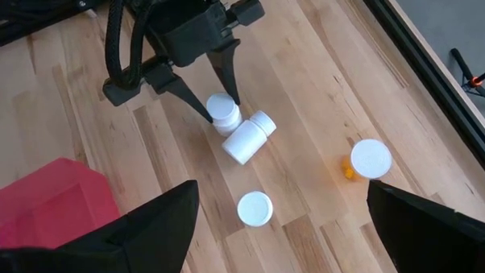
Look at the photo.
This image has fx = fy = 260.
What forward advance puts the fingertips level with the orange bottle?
6.8in
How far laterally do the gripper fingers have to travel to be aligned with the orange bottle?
right 4.2in
